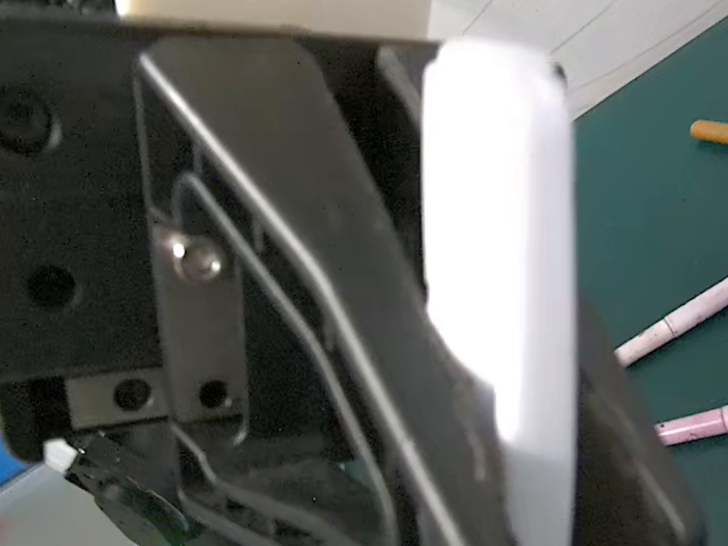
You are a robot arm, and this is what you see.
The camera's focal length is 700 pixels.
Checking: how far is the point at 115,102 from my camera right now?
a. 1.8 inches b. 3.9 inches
b

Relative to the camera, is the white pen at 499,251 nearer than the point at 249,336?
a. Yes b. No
a

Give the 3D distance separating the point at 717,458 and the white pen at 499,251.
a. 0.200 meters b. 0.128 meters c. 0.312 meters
c

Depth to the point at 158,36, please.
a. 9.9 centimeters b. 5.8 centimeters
a

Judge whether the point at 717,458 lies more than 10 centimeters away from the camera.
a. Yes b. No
a

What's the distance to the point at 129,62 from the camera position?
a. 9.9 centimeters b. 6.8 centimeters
a

